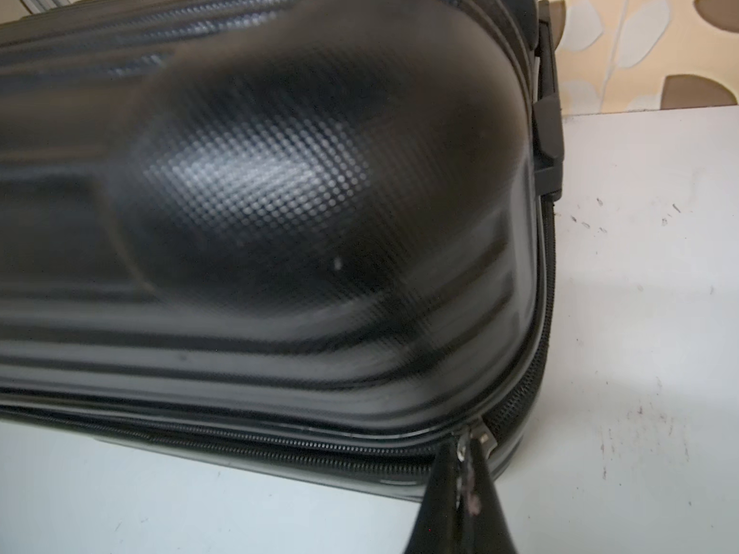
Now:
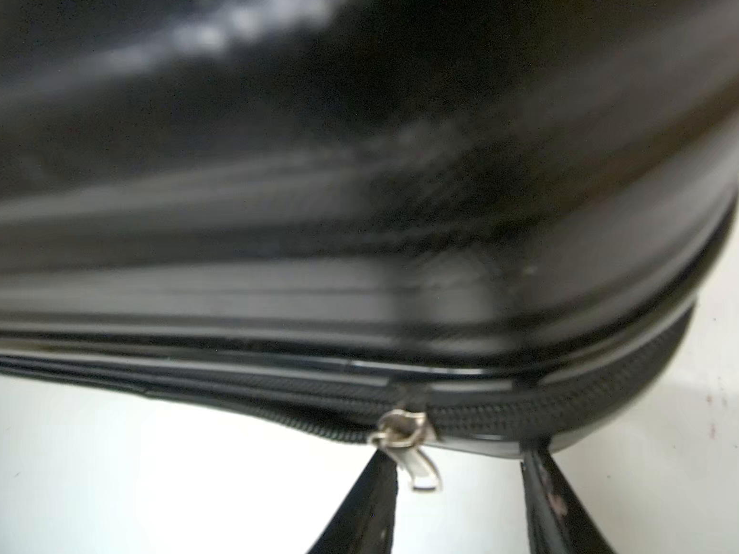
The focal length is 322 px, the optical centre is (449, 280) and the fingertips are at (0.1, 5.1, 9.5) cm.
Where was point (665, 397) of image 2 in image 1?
[572, 447]
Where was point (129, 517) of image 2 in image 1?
out of view
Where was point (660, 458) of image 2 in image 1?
[568, 498]
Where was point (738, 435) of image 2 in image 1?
[621, 474]
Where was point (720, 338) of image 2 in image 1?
[610, 398]
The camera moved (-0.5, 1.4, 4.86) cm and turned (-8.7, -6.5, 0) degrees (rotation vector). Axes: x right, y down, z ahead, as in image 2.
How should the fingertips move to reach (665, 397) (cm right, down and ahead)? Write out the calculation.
In image 1: (572, 447)
Lens distortion: small
Corrected for the turn = (572, 447) rotated by (8.7, 6.5, 0) degrees = (606, 396)
Shift in x = 606 − 665 = -59 px
Pixels from centre = 606 − 449 = 157 px
Depth = (focal length × move right − pixels from centre × move ahead) ÷ shift = (322 × (-0.5) − 157 × 4.86) ÷ (-59) = (-161 − 763.02) ÷ (-59) = -924.02 ÷ (-59) = 15.7 cm
Right of the camera ≈ 10.5 cm
Down from the camera ≈ 5.3 cm
From the fingertips = (right, down, depth) − fingertips = (10.5, 5.3, 15.7) − (0.1, 5.1, 9.5) = (10.4, 0.2, 6.2) cm
If I closed now, would that point be between the fingertips? no
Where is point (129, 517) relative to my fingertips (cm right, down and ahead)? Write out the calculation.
In image 1: out of view, so can't triangulate
Depth by eye ≈ 19.8 cm
Right of the camera ≈ -19.8 cm
Down from the camera ≈ 13.7 cm
From the fingertips = (right, down, depth) − fingertips = (-19.8, 13.7, 19.8) − (0.1, 5.1, 9.5) = (-19.9, 8.6, 10.3) cm
If I closed now, would that point be between the fingertips? no
